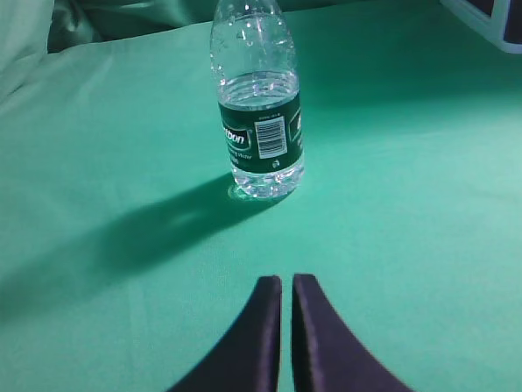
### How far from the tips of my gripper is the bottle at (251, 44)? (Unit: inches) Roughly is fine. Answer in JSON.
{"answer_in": 8}

